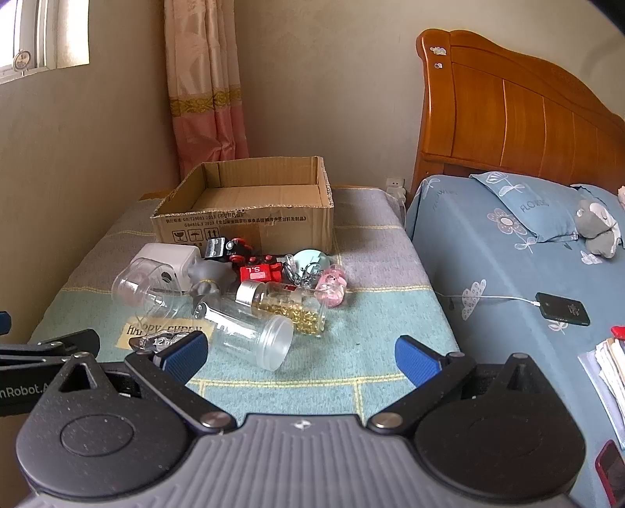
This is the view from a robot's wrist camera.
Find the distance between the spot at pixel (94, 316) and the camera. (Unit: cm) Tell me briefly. Depth: 31.5 cm.
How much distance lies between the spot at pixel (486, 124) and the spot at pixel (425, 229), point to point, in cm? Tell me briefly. Estimated: 52.8 cm.
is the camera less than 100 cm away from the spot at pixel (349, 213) Yep
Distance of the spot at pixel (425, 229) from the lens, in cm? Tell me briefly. Close to 99.1 cm.
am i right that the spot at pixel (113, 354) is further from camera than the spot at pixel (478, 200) Nope
